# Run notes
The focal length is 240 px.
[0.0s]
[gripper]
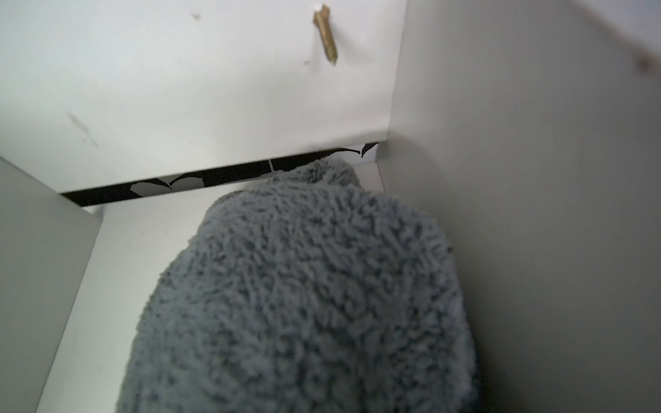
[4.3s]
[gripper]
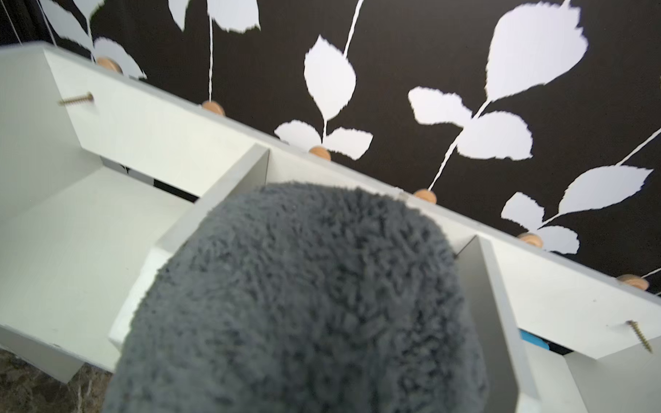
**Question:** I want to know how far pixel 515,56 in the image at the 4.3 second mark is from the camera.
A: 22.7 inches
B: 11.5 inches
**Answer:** B: 11.5 inches

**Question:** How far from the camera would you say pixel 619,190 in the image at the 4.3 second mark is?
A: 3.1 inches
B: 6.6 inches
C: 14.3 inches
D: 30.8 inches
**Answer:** C: 14.3 inches

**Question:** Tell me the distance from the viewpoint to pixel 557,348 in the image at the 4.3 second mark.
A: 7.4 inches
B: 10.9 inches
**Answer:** B: 10.9 inches

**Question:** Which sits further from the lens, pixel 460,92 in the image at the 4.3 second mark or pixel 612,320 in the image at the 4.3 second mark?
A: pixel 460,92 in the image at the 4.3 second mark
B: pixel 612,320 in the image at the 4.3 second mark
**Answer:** A: pixel 460,92 in the image at the 4.3 second mark

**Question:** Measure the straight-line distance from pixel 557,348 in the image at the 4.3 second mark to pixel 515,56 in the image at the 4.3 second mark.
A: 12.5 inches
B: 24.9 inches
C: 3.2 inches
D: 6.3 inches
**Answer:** A: 12.5 inches

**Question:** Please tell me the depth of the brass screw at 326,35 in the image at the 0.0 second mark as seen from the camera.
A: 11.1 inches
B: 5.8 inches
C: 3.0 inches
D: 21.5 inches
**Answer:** C: 3.0 inches

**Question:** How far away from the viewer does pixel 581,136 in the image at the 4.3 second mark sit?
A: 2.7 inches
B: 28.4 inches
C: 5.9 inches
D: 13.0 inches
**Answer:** D: 13.0 inches

